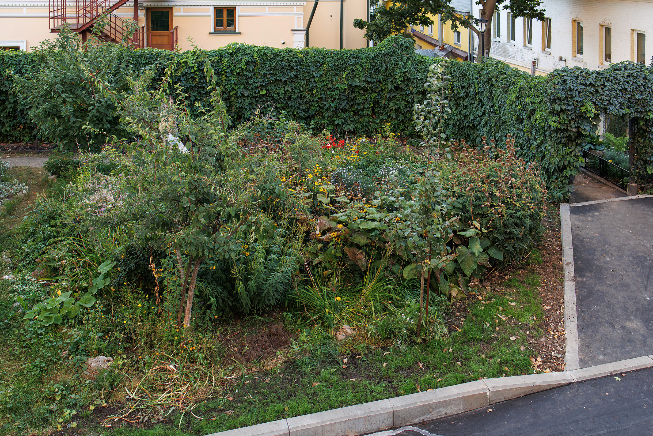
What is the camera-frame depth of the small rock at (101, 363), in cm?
489.1
